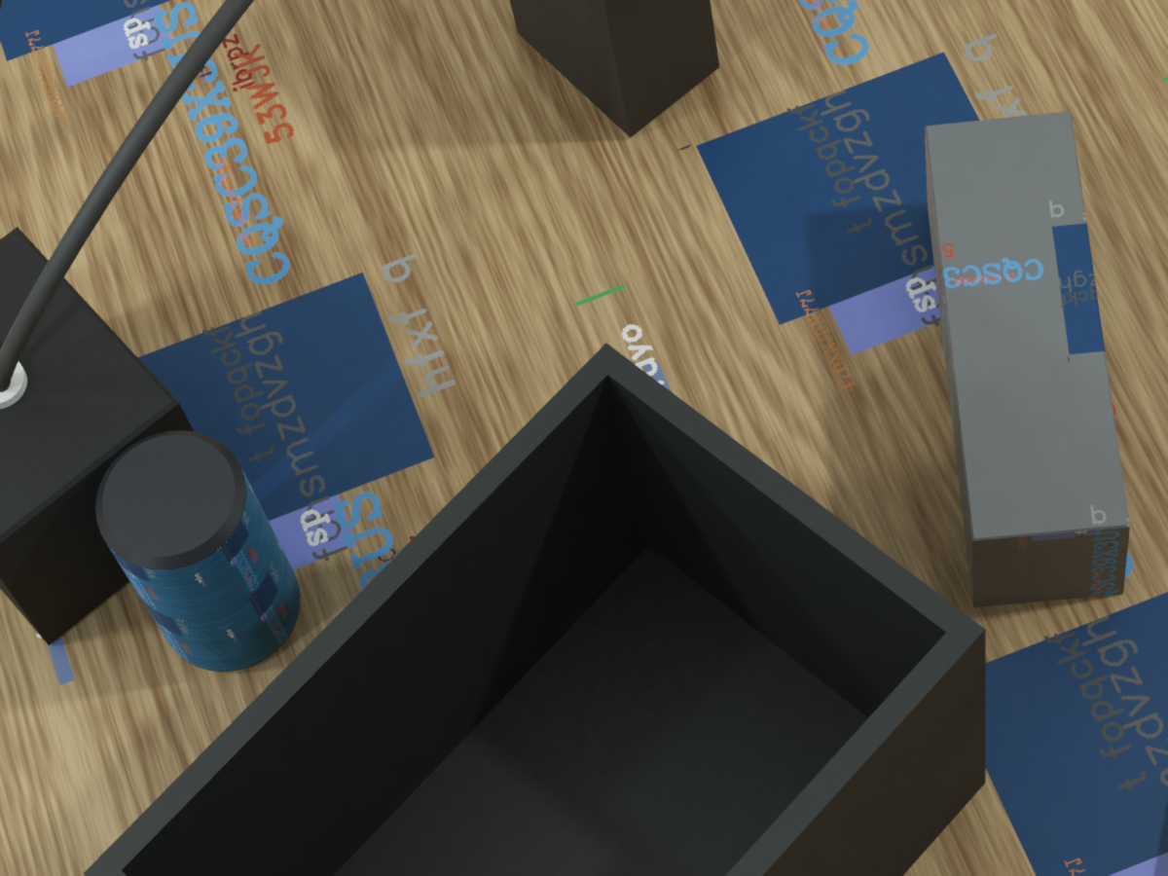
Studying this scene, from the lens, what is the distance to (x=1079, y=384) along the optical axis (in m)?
1.300

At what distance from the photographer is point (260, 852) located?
1237mm

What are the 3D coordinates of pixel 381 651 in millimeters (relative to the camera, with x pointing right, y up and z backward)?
(-83, -87, -1210)

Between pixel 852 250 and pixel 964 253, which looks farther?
pixel 852 250

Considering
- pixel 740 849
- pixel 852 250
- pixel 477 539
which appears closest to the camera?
pixel 477 539

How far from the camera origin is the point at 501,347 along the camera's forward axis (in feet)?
4.681

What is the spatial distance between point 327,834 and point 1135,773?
35.1 centimetres

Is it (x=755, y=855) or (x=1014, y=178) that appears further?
(x=1014, y=178)

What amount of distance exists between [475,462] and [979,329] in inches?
9.77

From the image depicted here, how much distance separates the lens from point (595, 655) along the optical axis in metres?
1.345

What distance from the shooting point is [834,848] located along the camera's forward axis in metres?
1.170

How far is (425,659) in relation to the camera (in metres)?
1.249

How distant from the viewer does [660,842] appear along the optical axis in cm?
130.1

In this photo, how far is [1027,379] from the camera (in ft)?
4.278

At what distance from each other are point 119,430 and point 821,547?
328 millimetres

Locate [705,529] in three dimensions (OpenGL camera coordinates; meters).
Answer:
(0.052, -0.039, -1.282)

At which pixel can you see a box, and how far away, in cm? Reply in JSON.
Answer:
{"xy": [1025, 362], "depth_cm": 130.8}

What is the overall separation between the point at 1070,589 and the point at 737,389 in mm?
187
